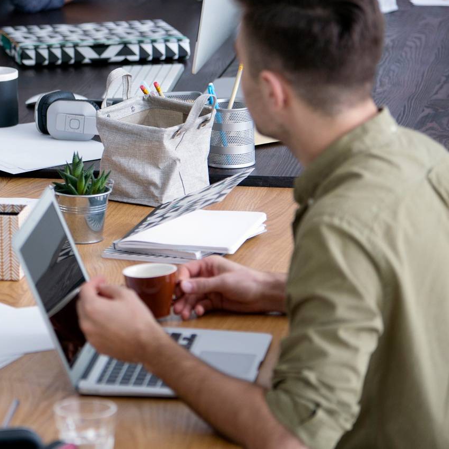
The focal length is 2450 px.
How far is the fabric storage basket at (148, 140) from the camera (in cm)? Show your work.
Endpoints: (96, 120), (213, 120)
True size ≈ 17.3 cm
Size in the image = 213 - 96 = 117 px
Distance = focal length · true size / size in the image = 2450 · 17.3 / 117 = 362.3 cm
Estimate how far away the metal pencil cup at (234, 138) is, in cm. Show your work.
Endpoints: (237, 99), (236, 168)
True size ≈ 10.5 cm
Size in the image = √((237 - 236)² + (168 - 99)²) = 69 px
Distance = focal length · true size / size in the image = 2450 · 10.5 / 69 = 372.8 cm
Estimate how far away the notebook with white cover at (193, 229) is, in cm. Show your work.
Endpoints: (130, 236), (257, 234)
True size ≈ 18.0 cm
Size in the image = √((257 - 130)² + (236 - 234)²) = 127 px
Distance = focal length · true size / size in the image = 2450 · 18.0 / 127 = 347.2 cm
